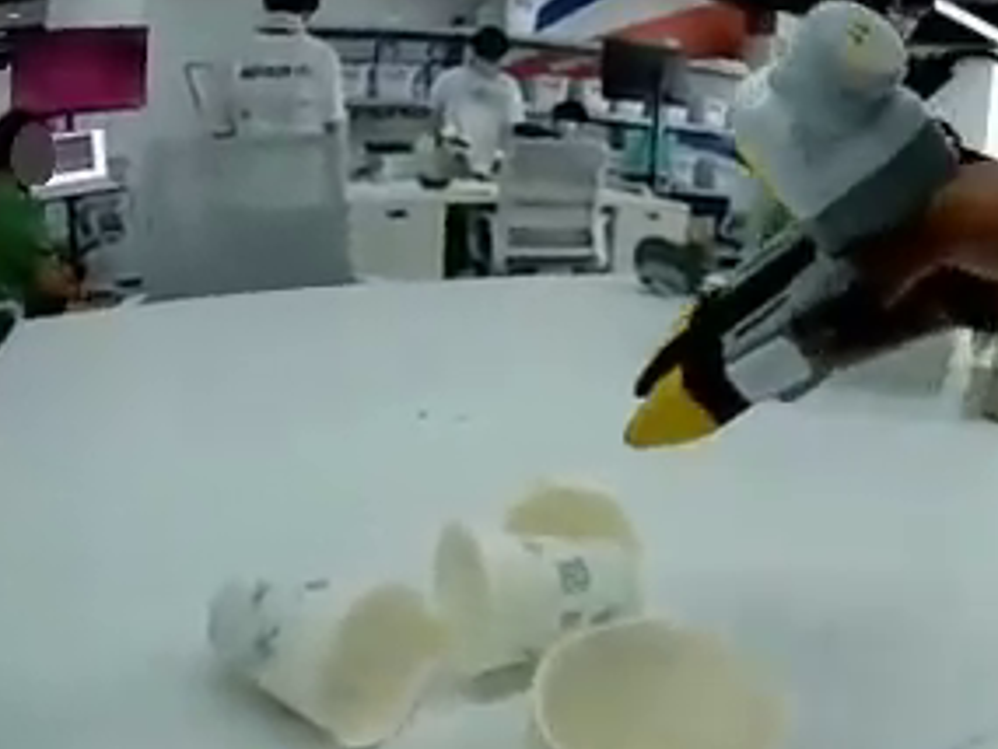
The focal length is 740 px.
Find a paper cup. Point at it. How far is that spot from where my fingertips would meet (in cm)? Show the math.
Where the fingertips would meet: pixel (515, 747), depth ≈ 12.4 cm
Paper cup: pixel (344, 652), depth ≈ 28.9 cm
Forward = object depth − fingertip depth = 28.9 − 12.4 = 16.5 cm
Right of the fingertips ≈ -7.3 cm
Down from the fingertips ≈ 2.7 cm
Total distance = √(forward² + right² + down²) = √(16.5² + (-7.3)² + 2.7²) = 18.2 cm
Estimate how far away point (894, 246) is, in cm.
23.6
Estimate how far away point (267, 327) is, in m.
0.915
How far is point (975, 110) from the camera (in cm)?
484.2
